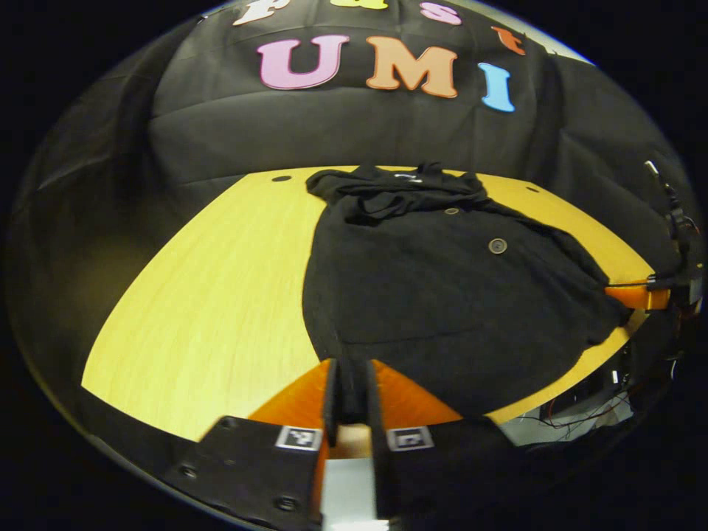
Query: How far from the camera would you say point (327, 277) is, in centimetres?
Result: roughly 23.1 centimetres
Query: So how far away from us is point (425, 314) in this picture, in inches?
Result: roughly 7.4 inches
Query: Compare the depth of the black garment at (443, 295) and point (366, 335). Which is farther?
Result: the black garment at (443, 295)
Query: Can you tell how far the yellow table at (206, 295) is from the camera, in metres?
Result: roughly 0.211 metres
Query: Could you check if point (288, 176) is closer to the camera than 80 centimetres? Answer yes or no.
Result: yes
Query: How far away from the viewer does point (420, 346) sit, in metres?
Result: roughly 0.164 metres
